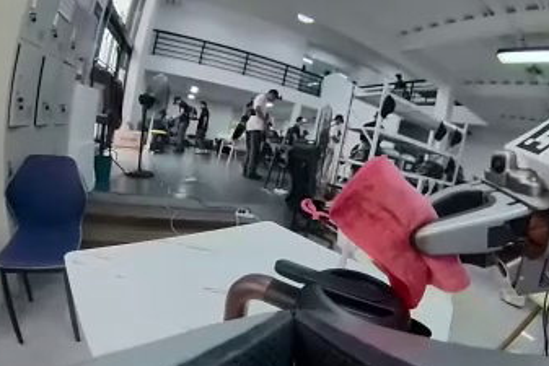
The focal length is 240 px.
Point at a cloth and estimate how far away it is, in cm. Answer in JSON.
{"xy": [396, 228], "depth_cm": 20.3}
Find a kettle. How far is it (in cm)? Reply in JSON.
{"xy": [326, 290], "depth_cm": 18.4}
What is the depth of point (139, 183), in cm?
274.4
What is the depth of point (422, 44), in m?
2.693
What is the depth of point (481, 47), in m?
2.427
